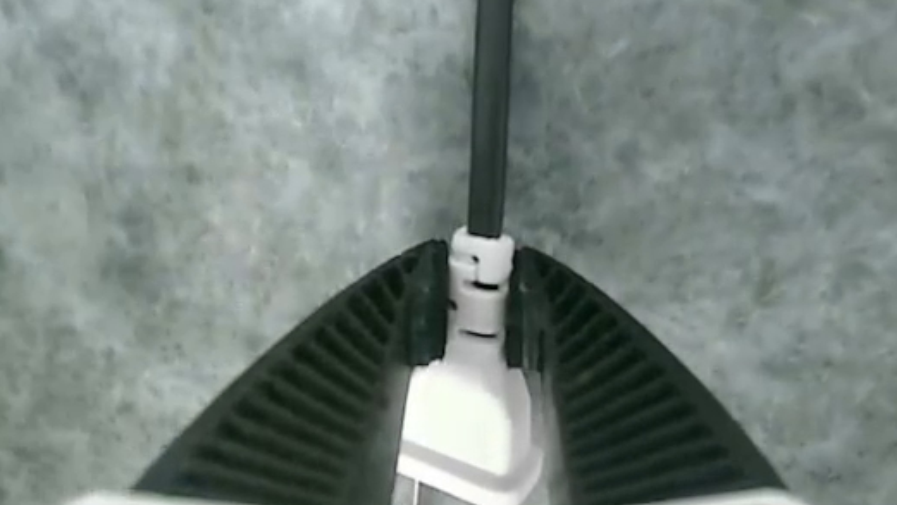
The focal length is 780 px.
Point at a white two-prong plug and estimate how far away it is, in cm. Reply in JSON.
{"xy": [470, 438], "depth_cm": 12.7}
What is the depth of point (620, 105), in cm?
12.4
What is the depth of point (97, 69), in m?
0.125
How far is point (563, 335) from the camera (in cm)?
10.6
